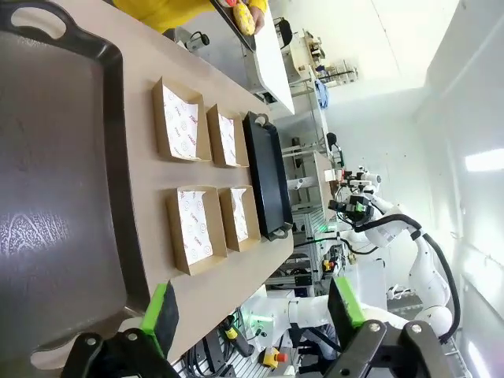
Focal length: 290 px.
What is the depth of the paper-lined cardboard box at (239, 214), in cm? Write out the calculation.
Physical size ~ 15.0 cm
Opposite edges: (235, 186), (245, 249)
Size in pixels = sqrt((245 - 235)**2 + (249 - 186)**2) = 64 px
Distance from the camera = focal length * physical size / size in pixels = 290 * 15.0 / 64 = 68.0 cm
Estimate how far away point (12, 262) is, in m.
0.201
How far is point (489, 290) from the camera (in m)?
2.140
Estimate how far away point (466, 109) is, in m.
2.386
